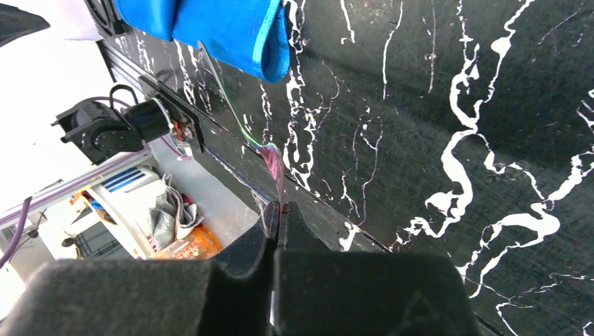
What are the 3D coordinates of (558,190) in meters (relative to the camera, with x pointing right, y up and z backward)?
(0.122, -0.009, -0.140)

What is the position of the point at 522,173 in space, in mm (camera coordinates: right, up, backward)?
(111, -1, -149)

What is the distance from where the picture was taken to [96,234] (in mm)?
2553

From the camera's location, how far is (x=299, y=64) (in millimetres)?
228

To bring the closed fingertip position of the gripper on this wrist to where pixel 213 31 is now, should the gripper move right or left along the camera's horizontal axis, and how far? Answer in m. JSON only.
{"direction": "left", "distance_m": 0.067}

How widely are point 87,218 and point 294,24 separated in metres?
1.481

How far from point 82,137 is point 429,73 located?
44.6 cm

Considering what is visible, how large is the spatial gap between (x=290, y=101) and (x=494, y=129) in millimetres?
155

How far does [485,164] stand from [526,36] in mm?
64

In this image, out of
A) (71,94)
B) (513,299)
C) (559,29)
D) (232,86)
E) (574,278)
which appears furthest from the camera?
(71,94)

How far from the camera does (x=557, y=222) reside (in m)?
0.148

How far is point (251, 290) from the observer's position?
47mm

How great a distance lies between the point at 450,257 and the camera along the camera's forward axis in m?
0.210

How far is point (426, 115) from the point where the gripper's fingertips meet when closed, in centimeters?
9.7

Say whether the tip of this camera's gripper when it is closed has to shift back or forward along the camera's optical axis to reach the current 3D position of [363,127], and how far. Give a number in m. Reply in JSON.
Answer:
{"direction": "forward", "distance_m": 0.062}

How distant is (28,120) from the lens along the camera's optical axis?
616mm

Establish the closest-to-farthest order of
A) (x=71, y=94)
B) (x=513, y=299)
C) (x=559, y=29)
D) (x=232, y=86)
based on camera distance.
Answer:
(x=559, y=29)
(x=513, y=299)
(x=232, y=86)
(x=71, y=94)

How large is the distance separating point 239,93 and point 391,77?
182mm

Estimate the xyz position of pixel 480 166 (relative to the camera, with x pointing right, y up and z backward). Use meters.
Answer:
(0.099, 0.002, -0.163)

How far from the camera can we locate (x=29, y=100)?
1.970 ft

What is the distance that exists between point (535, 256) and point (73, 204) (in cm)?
156.1

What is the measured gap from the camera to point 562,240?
15.0 cm

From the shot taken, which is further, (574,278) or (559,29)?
(574,278)

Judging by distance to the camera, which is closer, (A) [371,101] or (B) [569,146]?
(B) [569,146]

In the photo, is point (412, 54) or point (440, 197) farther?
point (440, 197)

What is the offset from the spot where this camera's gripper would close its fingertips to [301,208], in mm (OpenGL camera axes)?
(12, -25, -194)

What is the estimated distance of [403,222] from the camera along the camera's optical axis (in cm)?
22.8
